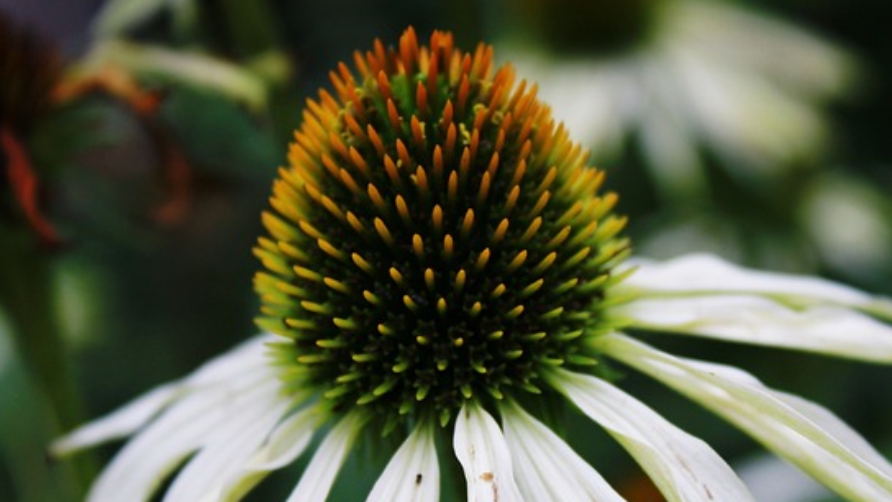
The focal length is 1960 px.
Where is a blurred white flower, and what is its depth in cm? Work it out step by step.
Position in the image: (699, 89)
Edge pixels: (502, 53), (846, 89)
Size in the image = √((846 − 502)² + (89 − 53)²) = 346 px
Real size ≈ 5.9 cm
Distance = focal length × real size / size in the image = 1960 × 5.9 / 346 = 33.4 cm
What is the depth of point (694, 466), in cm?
15.8
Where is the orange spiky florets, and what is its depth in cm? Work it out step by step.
Position in the image: (435, 233)
Edge pixels: (418, 414), (448, 36)
Size in the image = √((448 − 418)² + (414 − 36)²) = 379 px
Real size ≈ 3.5 cm
Distance = focal length × real size / size in the image = 1960 × 3.5 / 379 = 18.1 cm
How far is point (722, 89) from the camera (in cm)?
33.0
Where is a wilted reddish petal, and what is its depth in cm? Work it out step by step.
Position in the image: (25, 186)
Edge pixels: (2, 128), (50, 245)
Size in the image = √((50 − 2)² + (245 − 128)²) = 126 px
Real size ≈ 1.3 cm
Distance = focal length × real size / size in the image = 1960 × 1.3 / 126 = 20.2 cm
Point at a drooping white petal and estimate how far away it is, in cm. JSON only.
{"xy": [799, 437], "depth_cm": 16.3}
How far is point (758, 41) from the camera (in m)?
0.34
